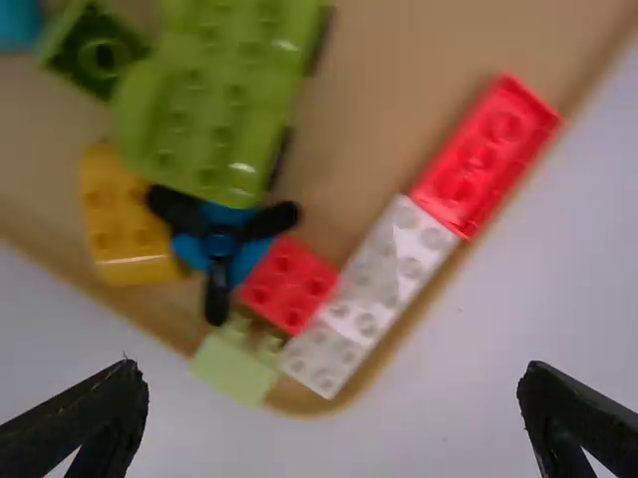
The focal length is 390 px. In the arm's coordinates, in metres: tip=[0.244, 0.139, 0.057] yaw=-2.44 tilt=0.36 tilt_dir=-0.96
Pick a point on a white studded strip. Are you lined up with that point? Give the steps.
White studded strip: pixel (364, 288)
Spot straight below the gripper: (323, 309)
Error right in the picture ≈ 0.018 m
Error up in the picture ≈ 0.007 m
Picture right, in the arm's axes = (cos(yaw), sin(yaw)) = (cos(-2.44), sin(-2.44)) = (-0.764, -0.645)
Picture up, in the arm's axes = (-sin(yaw), cos(yaw)) = (0.645, -0.764)
Move = error right × picture right + error up × picture up = 0.018 × (-0.764, -0.645) + 0.007 × (0.645, -0.764) = (-0.009, -0.017) m
New position = tip + move = (0.244, 0.139) + (-0.009, -0.017) = (0.235, 0.122) m
Length of the move = √((-0.009)² + (-0.017)²) = 0.019 m
Lined up (within 0.02 m)? 0.019 < 0.02, so yes
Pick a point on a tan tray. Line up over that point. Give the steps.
Tan tray: pixel (587, 61)
Spot straight below the gripper: (323, 309)
Error right in the picture ≈ 0.117 m
Error up in the picture ≈ 0.106 m
Picture right, in the arm's axes = (cos(yaw), sin(yaw)) = (cos(-2.44), sin(-2.44)) = (-0.764, -0.645)
Picture up, in the arm's axes = (-sin(yaw), cos(yaw)) = (0.645, -0.764)
Move = error right × picture right + error up × picture up = 0.117 × (-0.764, -0.645) + 0.106 × (0.645, -0.764) = (-0.021, -0.156) m
New position = tip + move = (0.244, 0.139) + (-0.021, -0.156) = (0.223, -0.017) m
Length of the move = √((-0.021)² + (-0.156)²) = 0.157 m
Lined up to begin with (within 0.02 m)? 0.157 ≥ 0.02, so no
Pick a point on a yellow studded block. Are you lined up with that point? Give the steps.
Yellow studded block: pixel (124, 224)
Spot straight below the gripper: (323, 309)
Error right in the picture ≈ -0.078 m
Error up in the picture ≈ 0.036 m
Picture right, in the arm's axes = (cos(yaw), sin(yaw)) = (cos(-2.44), sin(-2.44)) = (-0.764, -0.645)
Picture up, in the arm's axes = (-sin(yaw), cos(yaw)) = (0.645, -0.764)
Move = error right × picture right + error up × picture up = -0.078 × (-0.764, -0.645) + 0.036 × (0.645, -0.764) = (0.083, 0.023) m
New position = tip + move = (0.244, 0.139) + (0.083, 0.023) = (0.327, 0.162) m
Length of the move = √(0.083² + 0.023²) = 0.086 m
Lined up (within 0.02 m)? 0.086 ≥ 0.02, so no
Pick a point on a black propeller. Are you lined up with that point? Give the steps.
Black propeller: pixel (219, 245)
Spot straight below the gripper: (323, 309)
Error right in the picture ≈ -0.039 m
Error up in the picture ≈ 0.028 m
Picture right, in the arm's axes = (cos(yaw), sin(yaw)) = (cos(-2.44), sin(-2.44)) = (-0.764, -0.645)
Picture up, in the arm's axes = (-sin(yaw), cos(yaw)) = (0.645, -0.764)
Move = error right × picture right + error up × picture up = -0.039 × (-0.764, -0.645) + 0.028 × (0.645, -0.764) = (0.048, 0.004) m
New position = tip + move = (0.244, 0.139) + (0.048, 0.004) = (0.292, 0.143) m
Length of the move = √(0.048² + 0.004²) = 0.048 m
Lined up (within 0.02 m)? 0.048 ≥ 0.02, so no
